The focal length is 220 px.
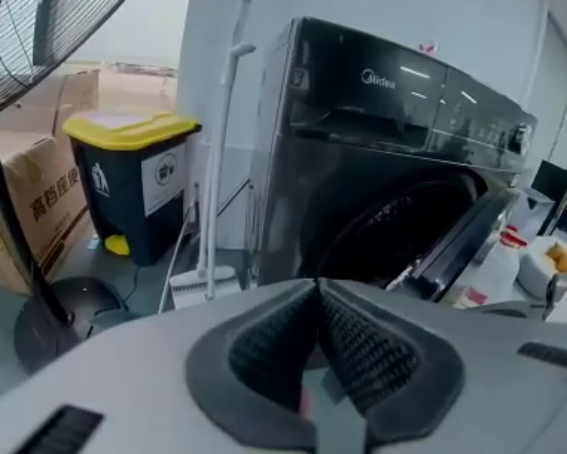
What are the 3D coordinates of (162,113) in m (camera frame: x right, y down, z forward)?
(-0.509, -0.432, 0.800)

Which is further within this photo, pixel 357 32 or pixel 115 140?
pixel 115 140

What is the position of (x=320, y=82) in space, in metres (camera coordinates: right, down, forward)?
(0.039, -0.160, 0.213)

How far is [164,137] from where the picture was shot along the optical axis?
2.275 feet

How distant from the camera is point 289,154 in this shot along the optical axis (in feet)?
0.871

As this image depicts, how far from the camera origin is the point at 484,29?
69.4 centimetres

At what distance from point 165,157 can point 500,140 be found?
0.979 metres

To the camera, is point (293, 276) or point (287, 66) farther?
point (293, 276)

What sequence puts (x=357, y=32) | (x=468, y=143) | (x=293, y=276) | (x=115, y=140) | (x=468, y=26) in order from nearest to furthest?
(x=357, y=32) < (x=468, y=143) < (x=293, y=276) < (x=115, y=140) < (x=468, y=26)

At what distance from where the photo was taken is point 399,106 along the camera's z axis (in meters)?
0.232

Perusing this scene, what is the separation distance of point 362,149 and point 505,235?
0.986m

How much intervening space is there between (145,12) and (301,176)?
130.7 cm

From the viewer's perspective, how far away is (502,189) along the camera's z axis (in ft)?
0.649

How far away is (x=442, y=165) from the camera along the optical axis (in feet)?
0.961

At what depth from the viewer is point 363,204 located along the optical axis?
1.057 feet

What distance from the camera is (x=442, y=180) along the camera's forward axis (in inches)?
12.35

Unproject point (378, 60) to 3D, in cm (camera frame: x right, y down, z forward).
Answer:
(10.9, -19.1, 19.8)

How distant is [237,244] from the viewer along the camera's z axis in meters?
1.111

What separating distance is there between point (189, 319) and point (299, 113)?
230 mm

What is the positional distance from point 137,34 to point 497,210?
1516 mm

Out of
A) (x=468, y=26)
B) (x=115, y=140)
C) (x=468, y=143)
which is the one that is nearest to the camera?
(x=468, y=143)

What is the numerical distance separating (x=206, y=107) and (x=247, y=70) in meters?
0.241

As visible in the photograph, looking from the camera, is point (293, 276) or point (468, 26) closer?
point (293, 276)
